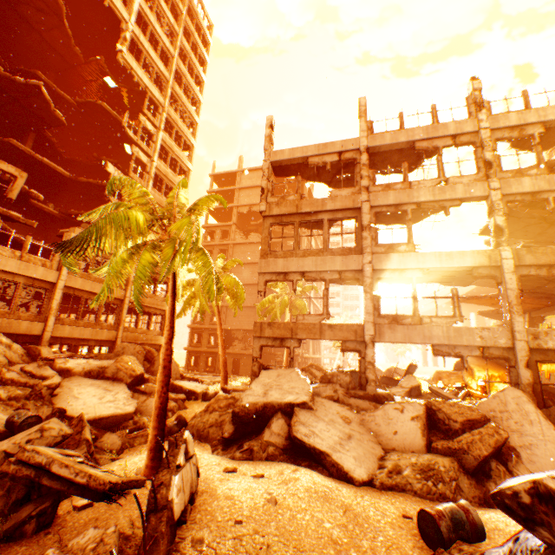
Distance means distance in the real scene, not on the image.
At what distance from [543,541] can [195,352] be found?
3896 cm

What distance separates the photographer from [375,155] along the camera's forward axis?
14.2m

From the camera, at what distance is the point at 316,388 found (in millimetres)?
10711

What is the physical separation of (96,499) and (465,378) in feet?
74.5

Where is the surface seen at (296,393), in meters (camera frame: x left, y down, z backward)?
(-0.61, 3.77, -9.05)

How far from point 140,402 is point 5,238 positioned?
14423 millimetres

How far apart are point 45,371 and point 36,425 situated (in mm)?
6444

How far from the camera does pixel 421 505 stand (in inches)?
222

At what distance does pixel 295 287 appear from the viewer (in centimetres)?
1270

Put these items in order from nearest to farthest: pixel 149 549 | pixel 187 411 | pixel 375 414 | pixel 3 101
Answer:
1. pixel 149 549
2. pixel 375 414
3. pixel 187 411
4. pixel 3 101

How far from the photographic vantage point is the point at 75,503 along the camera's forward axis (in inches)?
213

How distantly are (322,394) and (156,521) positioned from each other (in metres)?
7.44

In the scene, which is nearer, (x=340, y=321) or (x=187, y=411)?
(x=187, y=411)

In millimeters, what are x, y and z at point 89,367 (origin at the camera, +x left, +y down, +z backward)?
(8933, 4270, -13203)

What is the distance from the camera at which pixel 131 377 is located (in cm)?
1309

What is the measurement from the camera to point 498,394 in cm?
869

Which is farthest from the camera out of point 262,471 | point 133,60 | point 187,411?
point 133,60

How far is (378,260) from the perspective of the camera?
467 inches

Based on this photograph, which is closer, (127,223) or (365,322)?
(127,223)

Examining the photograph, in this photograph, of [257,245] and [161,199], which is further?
[257,245]

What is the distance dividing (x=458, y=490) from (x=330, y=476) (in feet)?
9.01

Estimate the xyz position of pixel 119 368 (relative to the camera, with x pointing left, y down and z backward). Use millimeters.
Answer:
(7445, 4304, -13055)

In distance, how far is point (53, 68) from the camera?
22781 mm
